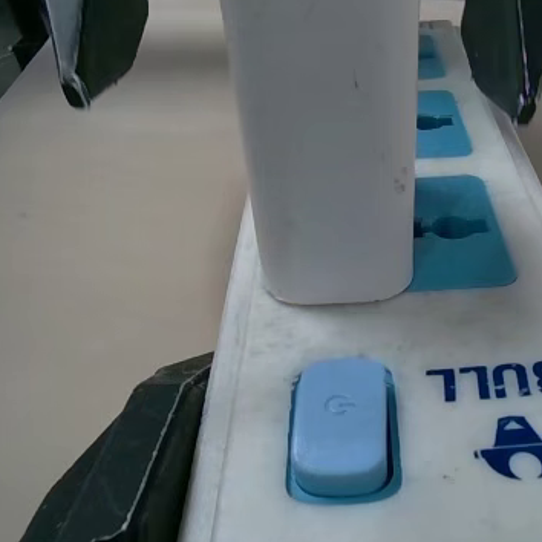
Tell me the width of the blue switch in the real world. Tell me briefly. Just about 0.4 inches.
